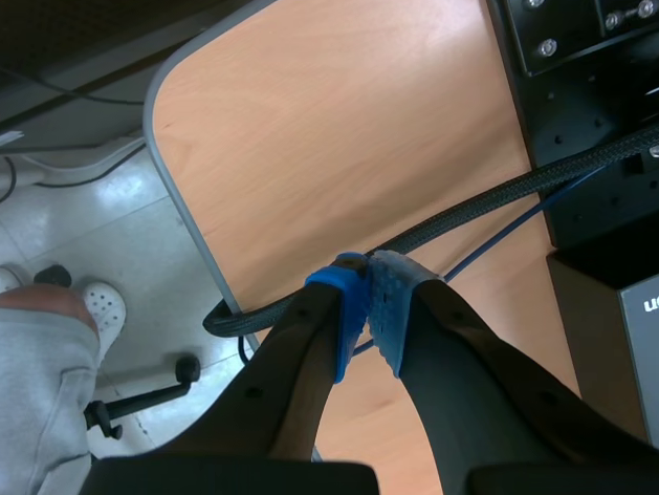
Looking at this photo, what's the depth of the spot at <643, 205>? Give it in inches. Tell me briefly. -> I'd estimate 11.9 in.
Is it the spot at <464, 200> or the spot at <55, 271> that's closer to the camera? Tell me briefly. -> It's the spot at <464, 200>.
please estimate depth for the spot at <418, 54>
Give it in inches. Tell me briefly. -> It's 10.7 in away.
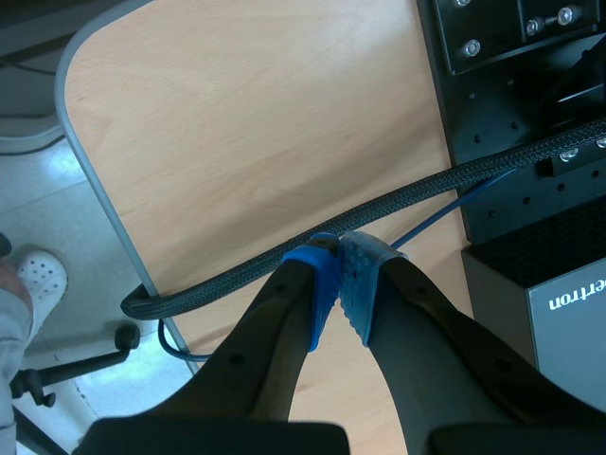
Looking at this photo, what's the depth of the wooden desk @ <237, 143>? Give it in inches. Tell me briefly. -> I'd estimate 9.9 in.
Is it the spot at <362, 386> or the spot at <134, 409> that's closer to the camera? Tell me briefly. -> It's the spot at <362, 386>.
please estimate depth for the spot at <326, 282>
Give it in inches. Tell me briefly. -> It's 4.5 in away.
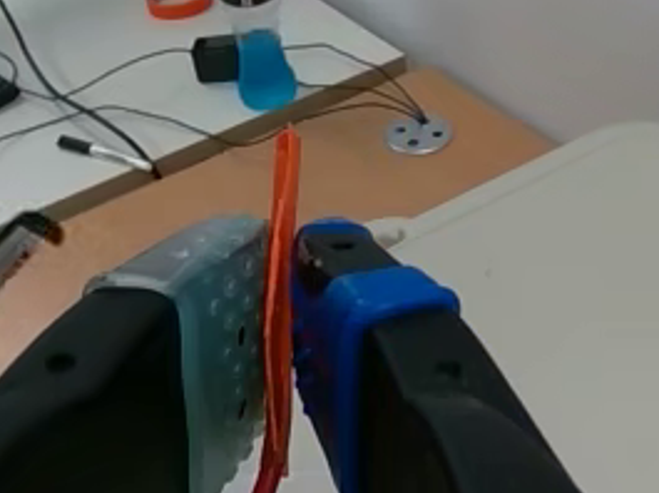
Looking at this photo, what's the depth of the spot at <118, 185>? Give it in inches. Tell me briefly. -> I'd estimate 42.8 in.
Is it the spot at <18, 344> or the spot at <267, 43> that's closer to the camera? Tell me briefly. -> It's the spot at <18, 344>.
please estimate depth for the spot at <428, 242>
Give it in inches. Tell me briefly. -> It's 24.0 in away.
